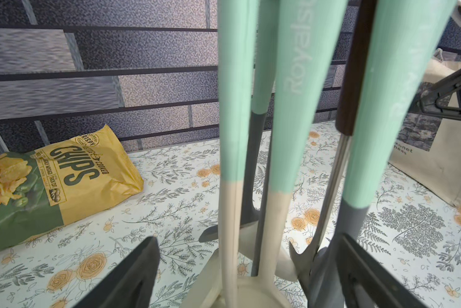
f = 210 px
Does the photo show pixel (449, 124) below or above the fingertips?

Above.

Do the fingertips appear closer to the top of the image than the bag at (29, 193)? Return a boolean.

False.

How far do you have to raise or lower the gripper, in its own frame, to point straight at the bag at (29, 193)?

Down by 153 millimeters.

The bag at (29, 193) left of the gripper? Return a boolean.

True

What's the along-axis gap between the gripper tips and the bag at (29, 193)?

192 millimeters.

